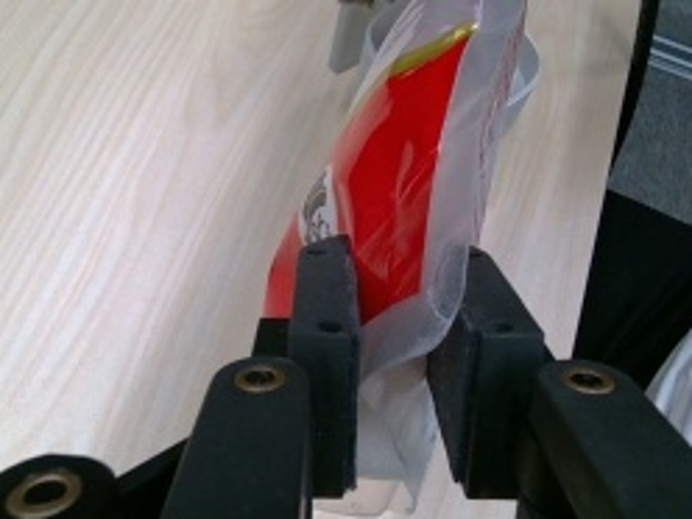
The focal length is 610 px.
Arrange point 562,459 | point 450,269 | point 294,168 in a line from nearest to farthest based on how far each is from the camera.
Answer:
point 562,459 → point 450,269 → point 294,168

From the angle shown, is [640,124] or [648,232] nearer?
[648,232]

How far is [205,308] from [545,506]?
0.900 feet

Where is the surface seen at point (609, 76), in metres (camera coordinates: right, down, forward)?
(0.184, -0.127, 0.427)

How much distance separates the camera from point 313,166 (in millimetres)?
373

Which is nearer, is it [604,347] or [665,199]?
[604,347]

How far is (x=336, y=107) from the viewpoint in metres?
0.39

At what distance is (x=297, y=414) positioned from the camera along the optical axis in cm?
7.0

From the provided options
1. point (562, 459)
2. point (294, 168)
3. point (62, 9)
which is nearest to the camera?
point (562, 459)

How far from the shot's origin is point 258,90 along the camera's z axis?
39.2cm

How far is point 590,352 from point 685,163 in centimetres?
93.4

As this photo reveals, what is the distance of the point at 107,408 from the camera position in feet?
1.00

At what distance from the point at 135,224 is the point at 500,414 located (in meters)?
0.30

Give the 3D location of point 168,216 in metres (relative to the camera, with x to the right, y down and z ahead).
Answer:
(-0.102, -0.025, 0.350)

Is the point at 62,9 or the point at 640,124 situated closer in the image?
the point at 62,9

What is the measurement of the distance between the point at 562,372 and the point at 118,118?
353 millimetres

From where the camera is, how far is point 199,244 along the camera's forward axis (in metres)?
0.34

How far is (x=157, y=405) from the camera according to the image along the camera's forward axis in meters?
0.31

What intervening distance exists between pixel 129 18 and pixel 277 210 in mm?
171

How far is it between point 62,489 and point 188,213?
0.30 metres

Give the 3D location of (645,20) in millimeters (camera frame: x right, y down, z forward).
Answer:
(212, -168, 434)

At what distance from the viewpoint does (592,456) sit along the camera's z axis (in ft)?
0.20

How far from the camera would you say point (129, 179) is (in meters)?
0.36
